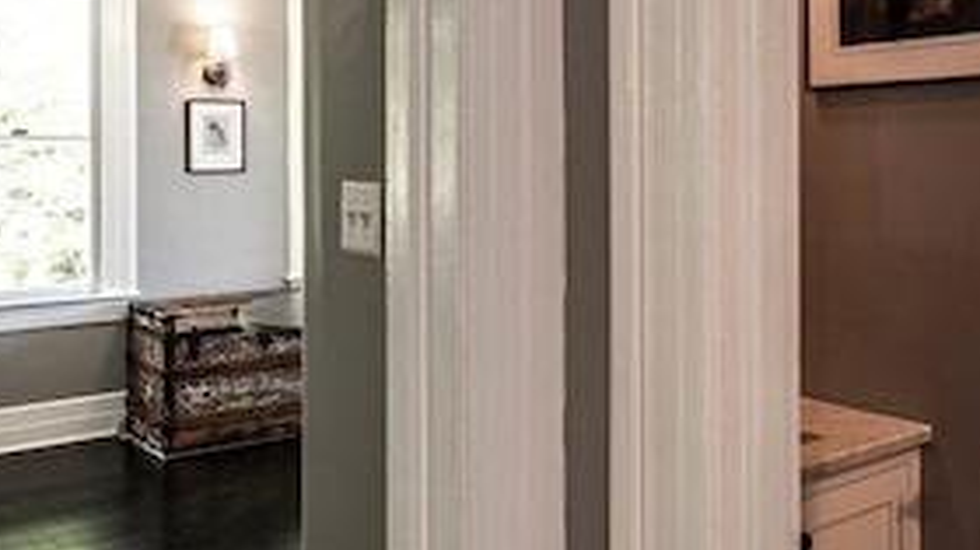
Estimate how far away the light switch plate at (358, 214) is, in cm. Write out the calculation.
Opposite edges: (361, 180), (361, 255)
True size ~ 11.2 cm
Apparent size = 255 - 180 = 75 px
Focal length ~ 1130 px
Depth = focal length * true size / apparent size = 1130 * 11.2 / 75 = 168.7 cm
